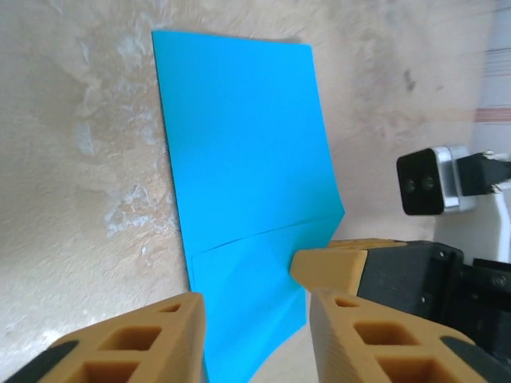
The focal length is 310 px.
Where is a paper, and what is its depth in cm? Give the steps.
Pixel: (258, 195)
Endpoints: (234, 38), (281, 343)
Apparent size = √((281 − 234)² + (343 − 38)²) = 309 px
Physical size ≈ 18.8 cm
Depth = focal length × physical size ÷ apparent size = 310 × 18.8 ÷ 309 = 18.9 cm
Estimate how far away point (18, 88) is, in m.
0.096
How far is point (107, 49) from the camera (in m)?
0.113
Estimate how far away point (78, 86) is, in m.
0.108
